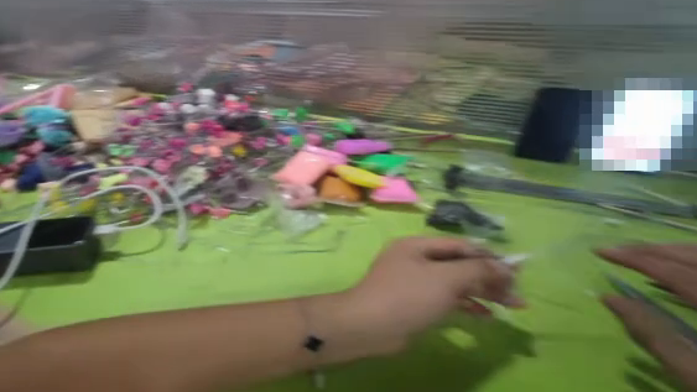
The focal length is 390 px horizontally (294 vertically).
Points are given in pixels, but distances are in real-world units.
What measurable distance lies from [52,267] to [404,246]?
0.335 metres

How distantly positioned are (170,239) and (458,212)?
32.9cm

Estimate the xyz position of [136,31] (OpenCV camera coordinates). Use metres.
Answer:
(-0.764, -0.794, 1.185)

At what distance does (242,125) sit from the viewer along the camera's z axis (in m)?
0.543

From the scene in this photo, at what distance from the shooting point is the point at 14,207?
42.9 cm

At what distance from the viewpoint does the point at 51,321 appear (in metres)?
0.322

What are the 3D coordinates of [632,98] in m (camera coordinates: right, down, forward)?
(0.424, -0.209, 0.701)

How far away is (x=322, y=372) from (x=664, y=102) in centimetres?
69.7

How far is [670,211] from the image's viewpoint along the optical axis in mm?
606

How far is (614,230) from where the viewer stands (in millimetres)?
549

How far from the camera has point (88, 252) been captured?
0.367m

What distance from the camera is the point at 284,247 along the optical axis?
0.439 metres

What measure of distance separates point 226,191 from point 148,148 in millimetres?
134

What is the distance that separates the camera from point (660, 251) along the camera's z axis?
0.318 m

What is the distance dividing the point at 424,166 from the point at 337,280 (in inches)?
11.49

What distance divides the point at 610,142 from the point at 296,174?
0.516 meters

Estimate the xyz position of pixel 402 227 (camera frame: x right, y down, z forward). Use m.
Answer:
(0.055, 0.043, 0.496)

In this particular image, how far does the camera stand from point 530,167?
673 mm
